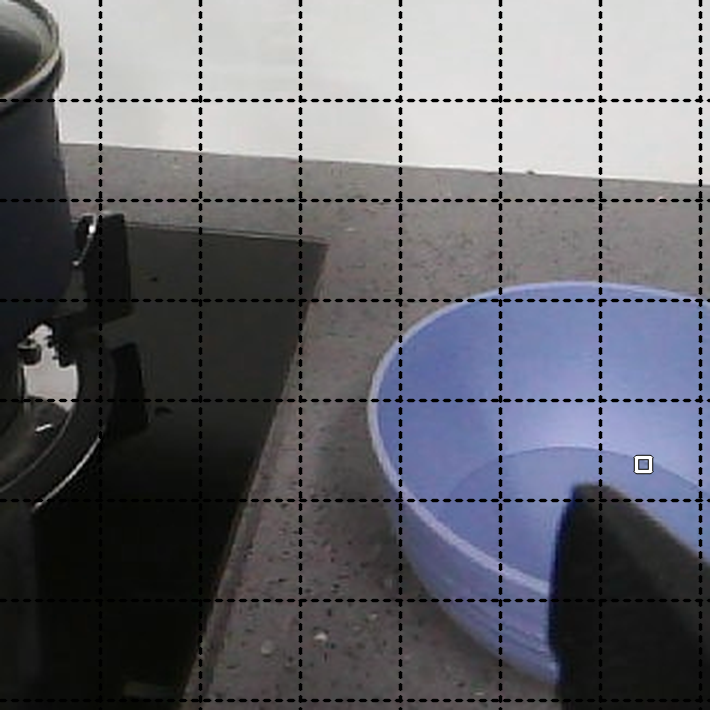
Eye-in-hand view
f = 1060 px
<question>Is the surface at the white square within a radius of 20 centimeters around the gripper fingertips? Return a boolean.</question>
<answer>false</answer>
